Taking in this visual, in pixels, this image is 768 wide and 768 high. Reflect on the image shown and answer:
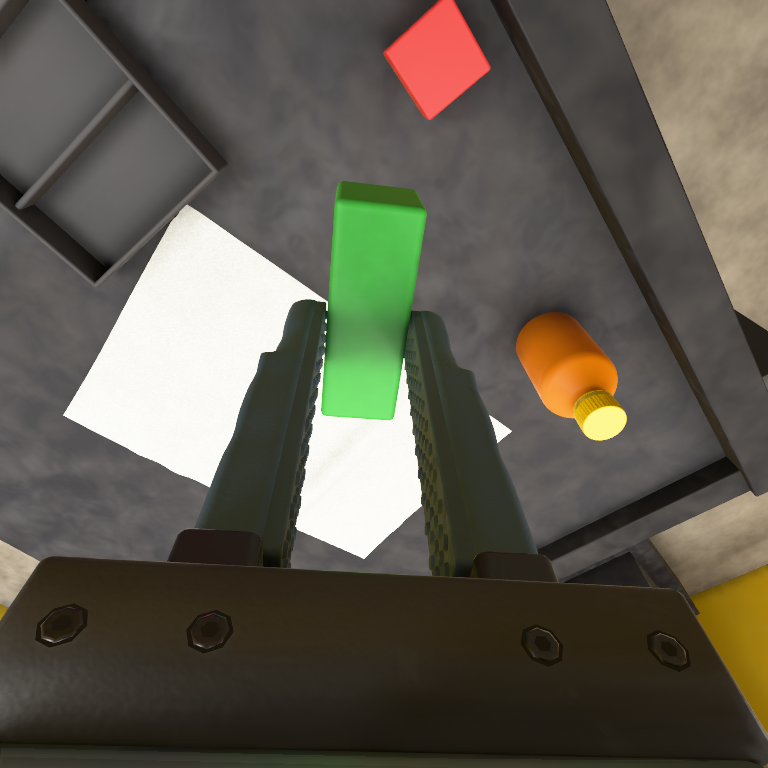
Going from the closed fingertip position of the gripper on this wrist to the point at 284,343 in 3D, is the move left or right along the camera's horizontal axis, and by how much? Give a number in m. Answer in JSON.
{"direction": "left", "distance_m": 0.021}

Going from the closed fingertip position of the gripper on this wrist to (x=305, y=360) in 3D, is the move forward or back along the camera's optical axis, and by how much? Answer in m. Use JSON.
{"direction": "back", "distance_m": 0.040}

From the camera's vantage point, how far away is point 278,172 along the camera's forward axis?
0.39 meters

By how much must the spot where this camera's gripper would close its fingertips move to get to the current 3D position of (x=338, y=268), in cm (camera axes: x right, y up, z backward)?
(-0.7, 1.5, 2.0)

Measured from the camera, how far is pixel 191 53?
1.126 feet

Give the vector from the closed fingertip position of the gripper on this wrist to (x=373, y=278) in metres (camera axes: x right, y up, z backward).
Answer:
(0.003, 0.013, 0.018)

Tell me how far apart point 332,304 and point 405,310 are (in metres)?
0.02

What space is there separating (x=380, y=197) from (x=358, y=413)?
7.1 centimetres

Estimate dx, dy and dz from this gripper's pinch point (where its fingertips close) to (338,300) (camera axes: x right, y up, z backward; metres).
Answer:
(-0.008, 0.007, 0.015)

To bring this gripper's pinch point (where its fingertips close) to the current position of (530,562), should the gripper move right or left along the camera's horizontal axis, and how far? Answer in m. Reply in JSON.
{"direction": "right", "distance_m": 0.029}

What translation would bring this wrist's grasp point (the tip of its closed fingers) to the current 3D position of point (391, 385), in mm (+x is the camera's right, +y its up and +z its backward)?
(8, -19, -3)

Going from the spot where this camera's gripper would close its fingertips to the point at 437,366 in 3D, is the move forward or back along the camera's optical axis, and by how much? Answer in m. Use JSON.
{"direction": "back", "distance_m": 0.036}

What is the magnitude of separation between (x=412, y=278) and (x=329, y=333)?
3.1 cm

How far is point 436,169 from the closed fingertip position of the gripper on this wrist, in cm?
27.1

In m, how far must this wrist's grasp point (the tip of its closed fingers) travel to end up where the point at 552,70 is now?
0.27

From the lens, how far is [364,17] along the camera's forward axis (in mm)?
337

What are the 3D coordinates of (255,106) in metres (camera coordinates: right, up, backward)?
(-0.093, 0.200, -0.362)

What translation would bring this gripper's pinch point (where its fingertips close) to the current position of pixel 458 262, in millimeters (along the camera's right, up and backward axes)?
(70, 86, -263)

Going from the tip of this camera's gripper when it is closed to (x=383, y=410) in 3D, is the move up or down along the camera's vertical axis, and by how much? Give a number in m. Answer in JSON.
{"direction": "down", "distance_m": 0.028}

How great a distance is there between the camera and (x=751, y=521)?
1.71 metres
